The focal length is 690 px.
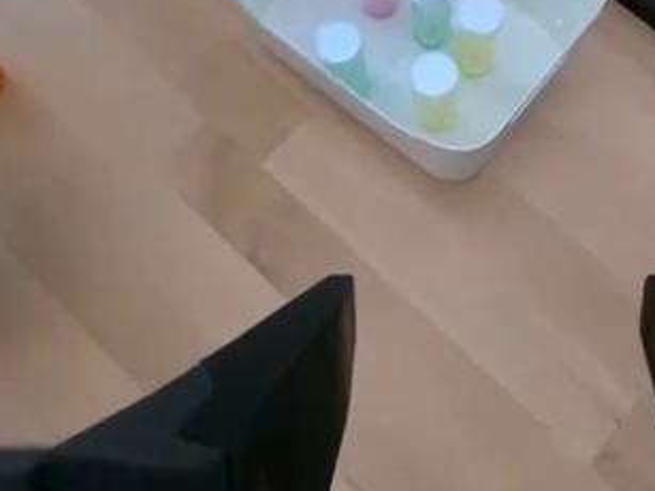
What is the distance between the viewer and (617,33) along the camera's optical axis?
0.431 meters

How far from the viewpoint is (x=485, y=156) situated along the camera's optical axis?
0.381 meters

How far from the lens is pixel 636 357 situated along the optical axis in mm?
384

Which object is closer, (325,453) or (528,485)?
(325,453)

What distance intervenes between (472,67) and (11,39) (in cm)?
30.8

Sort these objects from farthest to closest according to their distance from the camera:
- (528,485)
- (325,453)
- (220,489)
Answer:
1. (528,485)
2. (325,453)
3. (220,489)

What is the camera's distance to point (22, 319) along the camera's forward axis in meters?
0.437

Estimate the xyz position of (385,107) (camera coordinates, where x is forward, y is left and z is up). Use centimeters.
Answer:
(43.8, -3.8, 8.9)

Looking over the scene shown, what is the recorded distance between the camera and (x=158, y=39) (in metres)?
0.472

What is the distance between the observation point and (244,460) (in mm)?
71

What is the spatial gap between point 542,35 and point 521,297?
0.568ft

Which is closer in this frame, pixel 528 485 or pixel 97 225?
pixel 528 485

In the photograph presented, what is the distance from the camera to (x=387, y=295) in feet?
1.353

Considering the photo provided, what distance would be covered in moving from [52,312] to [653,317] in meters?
0.401

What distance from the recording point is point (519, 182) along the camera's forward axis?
0.418 metres

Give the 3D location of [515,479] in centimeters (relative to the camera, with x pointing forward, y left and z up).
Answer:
(37.9, -10.5, -12.9)

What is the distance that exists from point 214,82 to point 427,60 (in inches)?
6.11

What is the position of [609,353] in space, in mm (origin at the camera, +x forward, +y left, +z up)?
(387, -165, -63)

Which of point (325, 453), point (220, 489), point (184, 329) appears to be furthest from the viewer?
point (184, 329)

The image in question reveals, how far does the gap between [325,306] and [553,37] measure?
38.6cm

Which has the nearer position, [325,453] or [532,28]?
[325,453]

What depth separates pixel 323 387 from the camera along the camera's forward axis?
96mm

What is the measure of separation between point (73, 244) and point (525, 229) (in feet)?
0.905
